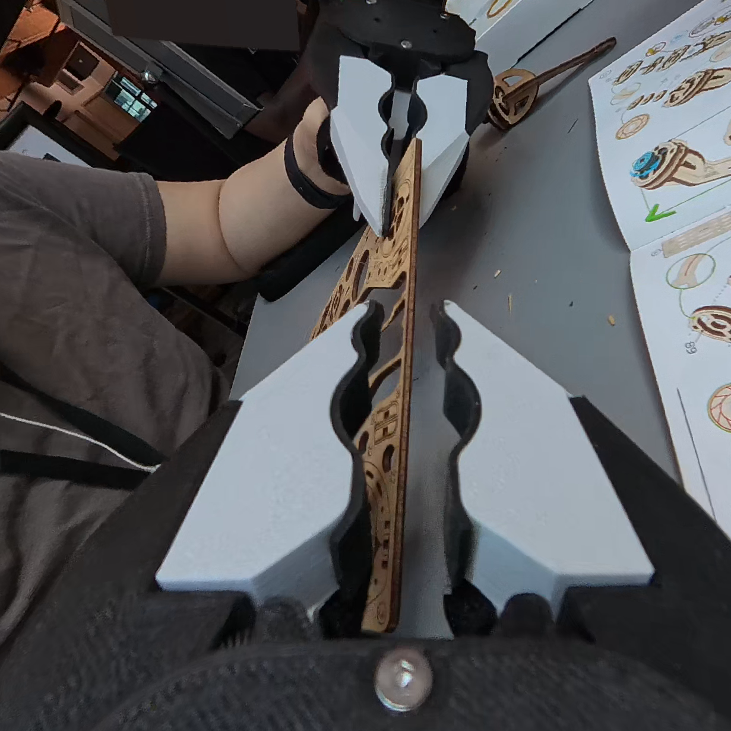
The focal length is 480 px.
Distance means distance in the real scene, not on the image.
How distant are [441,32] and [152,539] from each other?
268 mm

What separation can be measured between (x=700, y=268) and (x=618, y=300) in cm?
3.2

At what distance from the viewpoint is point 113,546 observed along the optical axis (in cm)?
7.3

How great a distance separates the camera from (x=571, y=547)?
0.216 feet

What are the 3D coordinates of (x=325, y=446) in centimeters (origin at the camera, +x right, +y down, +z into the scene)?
(-0.6, 1.4, 8.6)

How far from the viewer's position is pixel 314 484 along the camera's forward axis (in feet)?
0.260

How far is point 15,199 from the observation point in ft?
1.351

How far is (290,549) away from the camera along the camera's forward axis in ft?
0.228

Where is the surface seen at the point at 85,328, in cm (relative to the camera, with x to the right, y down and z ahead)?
(-22.0, -3.1, 40.7)

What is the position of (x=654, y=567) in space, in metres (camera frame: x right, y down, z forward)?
(0.040, 0.027, 0.062)

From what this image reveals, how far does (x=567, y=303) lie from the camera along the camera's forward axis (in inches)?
7.67

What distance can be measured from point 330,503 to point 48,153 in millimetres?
1005

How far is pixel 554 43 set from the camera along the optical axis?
0.324 meters

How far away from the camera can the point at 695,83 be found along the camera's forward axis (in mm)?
180

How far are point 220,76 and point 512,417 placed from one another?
32.61 inches

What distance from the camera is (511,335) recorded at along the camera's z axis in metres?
0.212
